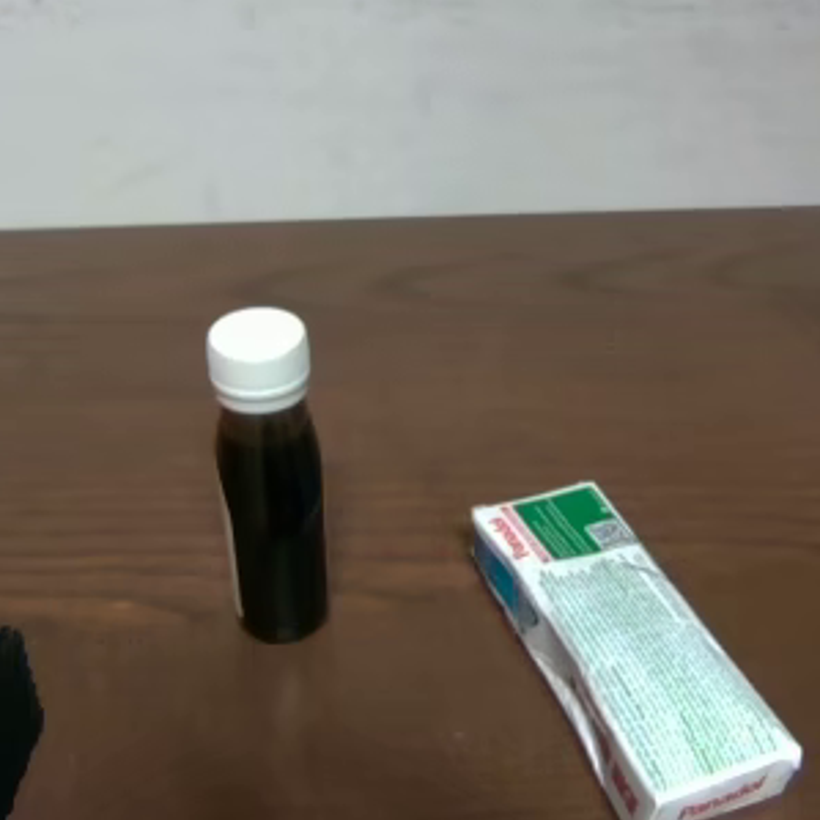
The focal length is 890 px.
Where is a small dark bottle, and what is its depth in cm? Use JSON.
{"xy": [256, 344], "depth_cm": 25.8}
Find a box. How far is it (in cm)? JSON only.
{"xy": [695, 755], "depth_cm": 24.0}
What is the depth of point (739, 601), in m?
0.326
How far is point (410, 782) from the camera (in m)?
0.263
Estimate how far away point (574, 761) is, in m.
0.270
